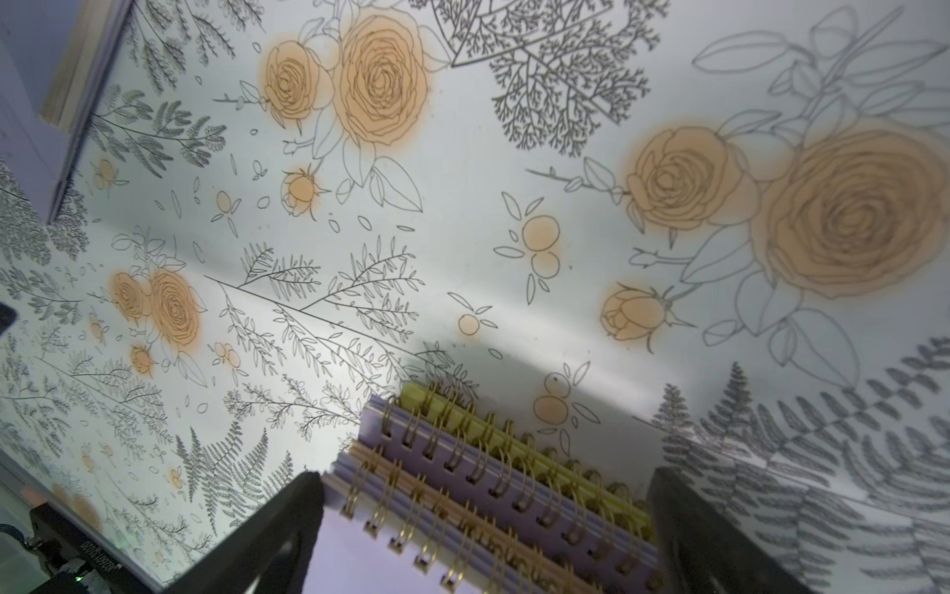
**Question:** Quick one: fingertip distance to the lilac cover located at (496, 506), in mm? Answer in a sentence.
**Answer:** Right now, the lilac cover located at (496, 506) is 18 mm from the gripper tips.

